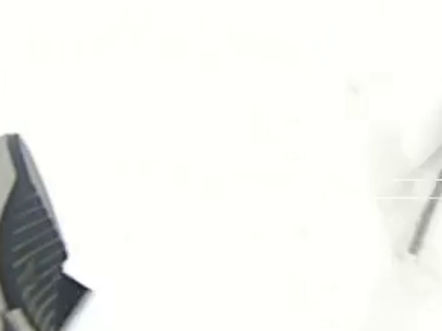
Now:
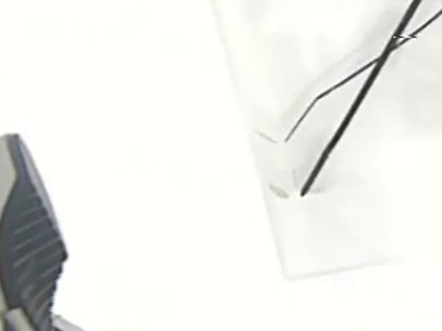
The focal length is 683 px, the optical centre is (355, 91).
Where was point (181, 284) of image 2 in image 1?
out of view
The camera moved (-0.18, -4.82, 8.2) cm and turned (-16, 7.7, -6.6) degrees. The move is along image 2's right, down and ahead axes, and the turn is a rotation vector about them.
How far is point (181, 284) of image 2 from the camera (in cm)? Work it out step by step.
Match in image 1: out of view, so can't triangulate
Depth by eye ≈ 25.4 cm
